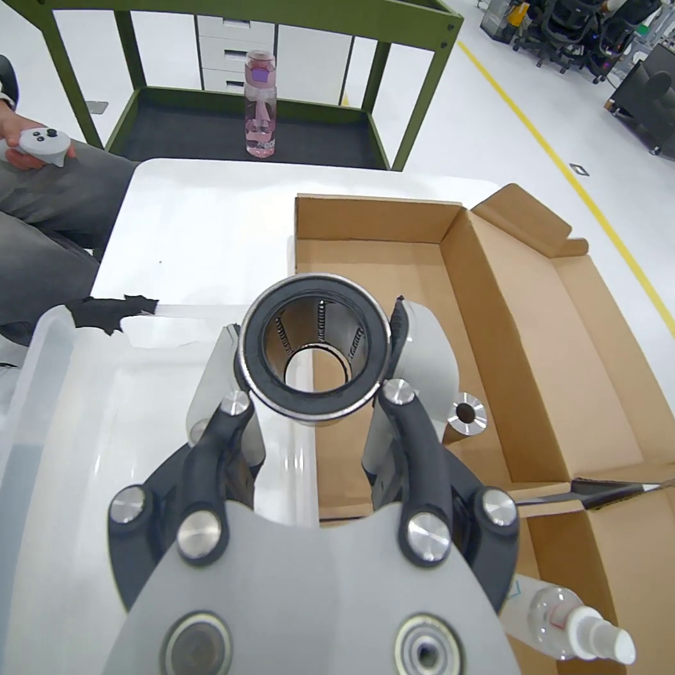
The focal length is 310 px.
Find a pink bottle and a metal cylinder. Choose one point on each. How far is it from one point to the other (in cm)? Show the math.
Pink bottle: pixel (259, 69), depth ≈ 61.6 cm
Metal cylinder: pixel (467, 415), depth ≈ 27.0 cm
Gap across the image ≈ 67.5 cm
Depth gap = 61.6 - 27.0 = 34.6 cm
Distance = √(gap across the image² + depth gap²) = √(67.5² + 34.6²) = 75.9 cm
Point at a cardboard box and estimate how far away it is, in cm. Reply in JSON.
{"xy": [544, 345], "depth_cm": 30.4}
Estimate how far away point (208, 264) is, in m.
0.37
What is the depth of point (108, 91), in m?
1.56
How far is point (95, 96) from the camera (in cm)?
152.8
